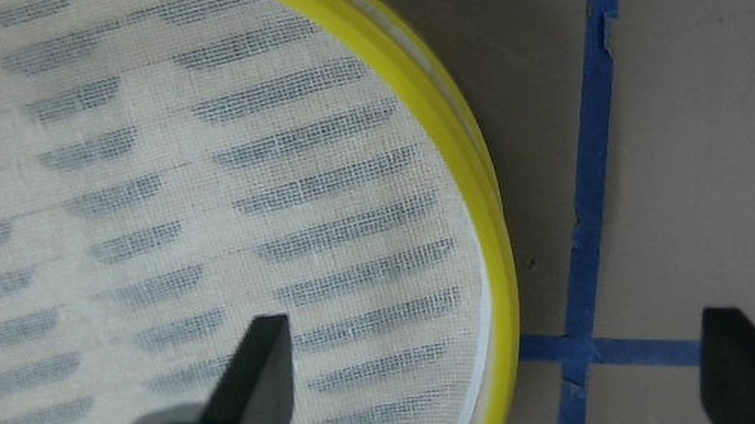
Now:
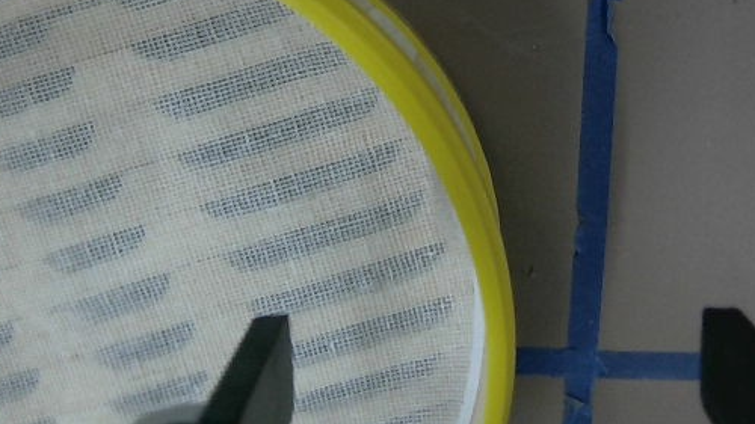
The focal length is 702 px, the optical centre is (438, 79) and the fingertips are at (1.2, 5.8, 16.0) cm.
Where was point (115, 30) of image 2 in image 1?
[158, 44]
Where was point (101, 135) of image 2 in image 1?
[144, 138]
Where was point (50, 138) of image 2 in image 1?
[97, 140]
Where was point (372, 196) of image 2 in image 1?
[389, 196]
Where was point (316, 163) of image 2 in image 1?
[338, 165]
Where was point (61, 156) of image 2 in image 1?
[106, 157]
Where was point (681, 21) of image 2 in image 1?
[672, 38]
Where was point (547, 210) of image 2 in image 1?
[547, 209]
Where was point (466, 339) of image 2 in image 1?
[473, 326]
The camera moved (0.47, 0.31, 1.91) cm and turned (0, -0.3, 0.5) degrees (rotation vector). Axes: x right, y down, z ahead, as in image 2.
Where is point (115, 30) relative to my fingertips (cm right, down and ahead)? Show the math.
Match in image 1: (158, 44)
Lens distortion: small
Corrected for the turn = (158, 44) rotated by (0, 0.3, -0.5) degrees = (162, 46)
Parallax in x = 162 - 115 = 47 px
Pixels from centre = 162 - 438 = -276 px
Depth = (focal length * move right - pixels from centre * move ahead) / parallax = (702 * 0.47 - (-276) * 1.91) / 47 = (329.94 - (-527.16)) / 47 = 857.1 / 47 = 18.2 cm
Right of the camera = (x - centre x) * depth / focal length = (115 - 438) * 18.2 / 702 = -8.4 cm
Down from the camera = (y - centre y) * depth / focal length = (30 - 79) * 18.2 / 702 = -1.3 cm
Offset = (right, down, depth) - fingertips = (-8.4, -1.3, 18.2) - (1.2, 5.8, 16.0) = (-9.6, -7.1, 2.2) cm
Between the fingers? no
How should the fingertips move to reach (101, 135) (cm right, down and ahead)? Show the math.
Match in image 1: (144, 138)
Lens distortion: small
Corrected for the turn = (144, 138) rotated by (0, 0.3, -0.5) degrees = (149, 140)
Parallax in x = 149 - 101 = 48 px
Pixels from centre = 149 - 438 = -289 px
Depth = (focal length * move right - pixels from centre * move ahead) / parallax = (702 * 0.47 - (-289) * 1.91) / 48 = (329.94 - (-551.99)) / 48 = 881.93 / 48 = 18.4 cm
Right of the camera = (x - centre x) * depth / focal length = (101 - 438) * 18.4 / 702 = -8.8 cm
Down from the camera = (y - centre y) * depth / focal length = (135 - 79) * 18.4 / 702 = 1.5 cm
Offset = (right, down, depth) - fingertips = (-8.8, 1.5, 18.4) - (1.2, 5.8, 16.0) = (-10.0, -4.3, 2.4) cm
Between the fingers? no
